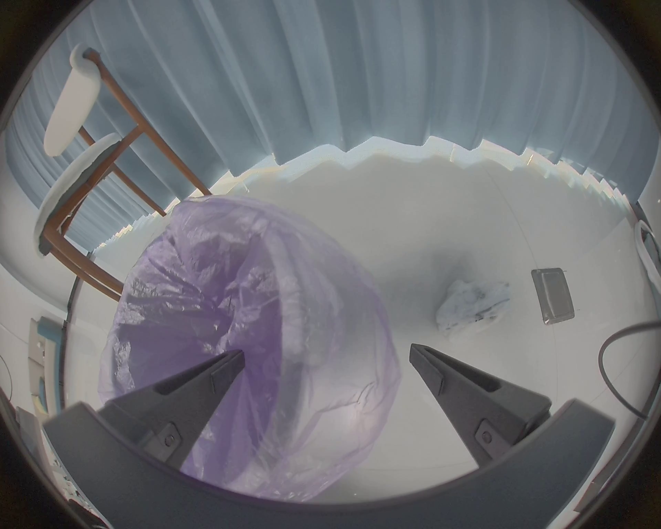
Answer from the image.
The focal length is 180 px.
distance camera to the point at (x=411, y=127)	41.2 centimetres
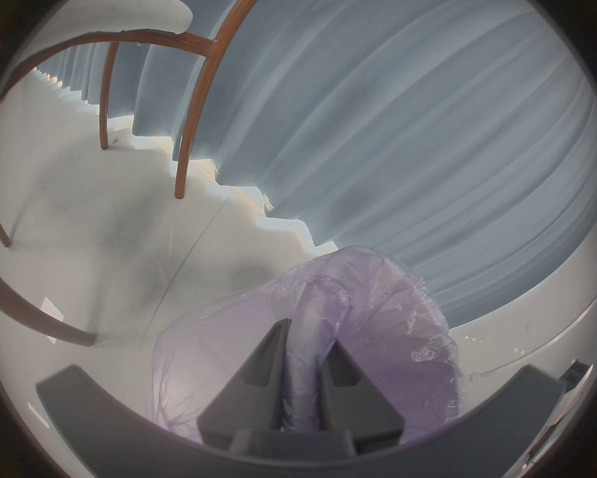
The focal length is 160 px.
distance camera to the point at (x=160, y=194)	37.8 centimetres
